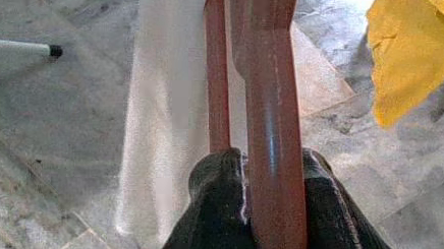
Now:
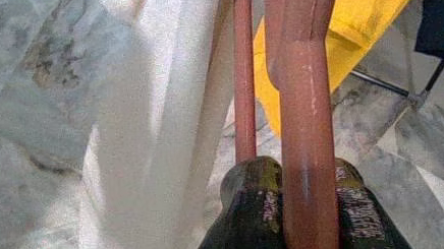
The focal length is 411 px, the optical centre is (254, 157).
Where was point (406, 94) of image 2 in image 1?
out of view
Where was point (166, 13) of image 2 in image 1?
out of view
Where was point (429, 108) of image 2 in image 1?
out of view
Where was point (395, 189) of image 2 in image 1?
out of view
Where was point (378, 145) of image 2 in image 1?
out of view
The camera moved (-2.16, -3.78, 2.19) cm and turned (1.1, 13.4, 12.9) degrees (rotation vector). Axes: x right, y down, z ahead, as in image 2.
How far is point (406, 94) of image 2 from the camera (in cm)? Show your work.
In image 1: out of view, so can't triangulate
Depth ≈ 122.5 cm
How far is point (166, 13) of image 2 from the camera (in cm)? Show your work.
In image 1: out of view, so can't triangulate
Depth ≈ 18.8 cm
